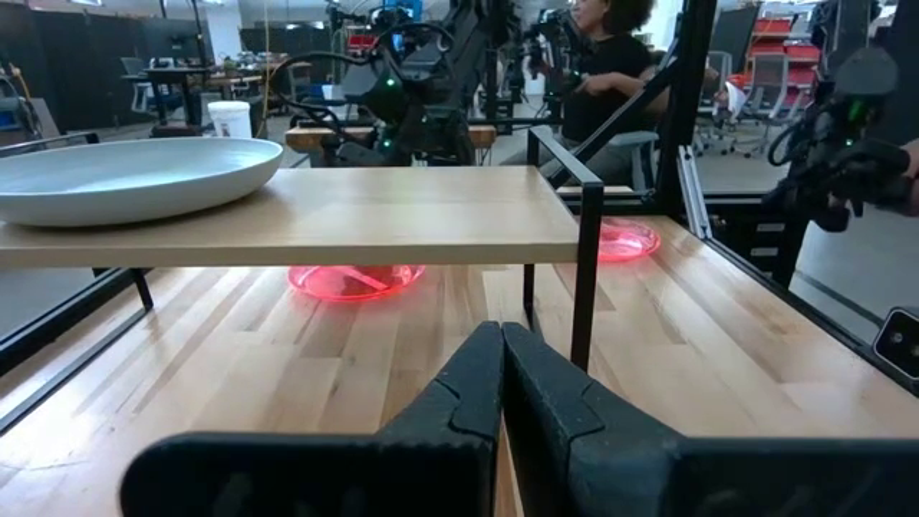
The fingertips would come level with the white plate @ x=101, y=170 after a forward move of 10.9in.
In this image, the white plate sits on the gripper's left.
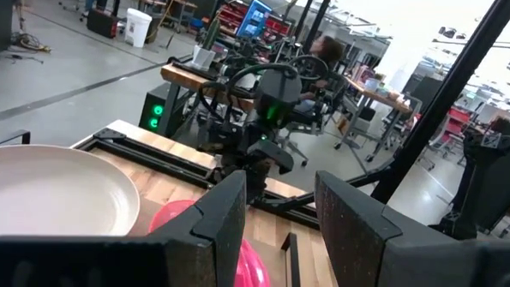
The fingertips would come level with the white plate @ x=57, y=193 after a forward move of 7.9in.
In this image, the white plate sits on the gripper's left.
